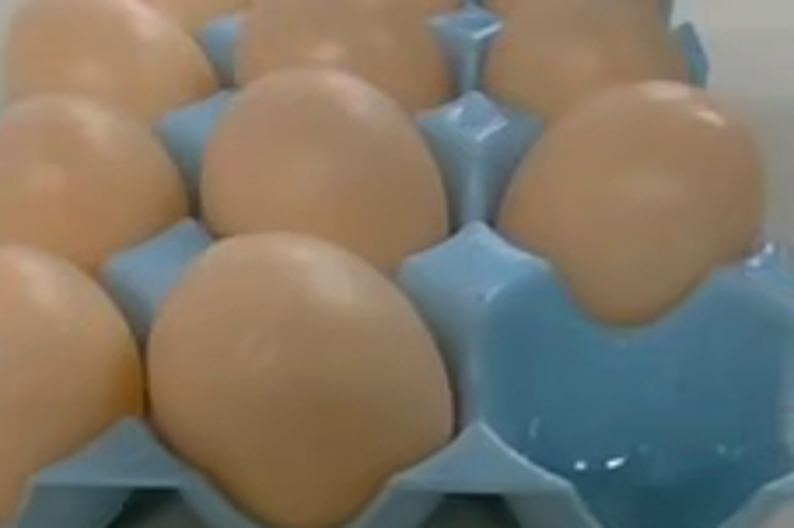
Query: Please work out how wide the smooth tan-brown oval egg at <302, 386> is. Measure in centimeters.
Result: 3.3cm
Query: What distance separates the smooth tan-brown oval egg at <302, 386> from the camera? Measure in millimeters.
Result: 151mm
